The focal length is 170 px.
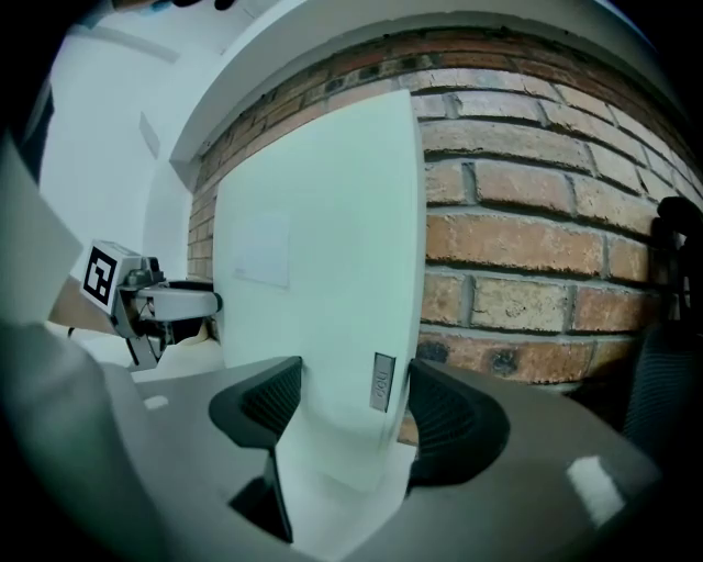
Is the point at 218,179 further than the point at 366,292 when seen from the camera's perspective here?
Yes

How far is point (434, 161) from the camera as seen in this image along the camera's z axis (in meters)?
0.143

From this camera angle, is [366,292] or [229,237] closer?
[366,292]

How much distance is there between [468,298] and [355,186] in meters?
0.137

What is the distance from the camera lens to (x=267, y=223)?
0.103 metres

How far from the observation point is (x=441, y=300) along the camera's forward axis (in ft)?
0.486

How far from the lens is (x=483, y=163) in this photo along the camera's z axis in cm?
12.1

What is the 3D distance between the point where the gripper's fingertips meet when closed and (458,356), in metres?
0.117

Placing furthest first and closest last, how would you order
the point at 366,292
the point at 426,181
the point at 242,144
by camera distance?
the point at 242,144
the point at 426,181
the point at 366,292

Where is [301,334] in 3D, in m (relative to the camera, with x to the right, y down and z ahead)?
(-0.033, 0.034, 0.096)

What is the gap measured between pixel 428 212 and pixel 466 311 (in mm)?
102

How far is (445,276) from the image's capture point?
14.6 centimetres

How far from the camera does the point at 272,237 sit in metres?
0.101

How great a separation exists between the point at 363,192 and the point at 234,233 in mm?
115

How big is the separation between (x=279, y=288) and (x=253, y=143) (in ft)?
1.360

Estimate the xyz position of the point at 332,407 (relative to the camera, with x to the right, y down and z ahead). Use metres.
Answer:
(-0.014, 0.078, 0.085)

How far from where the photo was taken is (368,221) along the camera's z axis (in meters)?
0.075

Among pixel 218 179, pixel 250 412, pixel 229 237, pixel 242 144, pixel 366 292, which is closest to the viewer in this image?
pixel 250 412

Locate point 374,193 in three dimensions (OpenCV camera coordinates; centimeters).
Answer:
(0.9, -4.1, 7.5)

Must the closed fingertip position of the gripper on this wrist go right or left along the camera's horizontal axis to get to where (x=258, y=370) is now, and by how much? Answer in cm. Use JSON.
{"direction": "left", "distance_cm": 3.6}

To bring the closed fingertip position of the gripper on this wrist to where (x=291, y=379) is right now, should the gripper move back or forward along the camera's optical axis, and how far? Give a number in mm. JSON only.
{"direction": "back", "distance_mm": 29}

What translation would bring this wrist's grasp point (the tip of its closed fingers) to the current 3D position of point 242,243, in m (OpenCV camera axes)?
(-0.083, -0.081, 0.009)

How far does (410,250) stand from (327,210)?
0.159 feet

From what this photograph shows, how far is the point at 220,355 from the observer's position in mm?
329

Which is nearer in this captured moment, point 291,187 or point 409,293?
point 409,293

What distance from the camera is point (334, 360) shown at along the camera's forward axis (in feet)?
0.279

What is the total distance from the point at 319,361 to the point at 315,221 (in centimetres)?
8.1
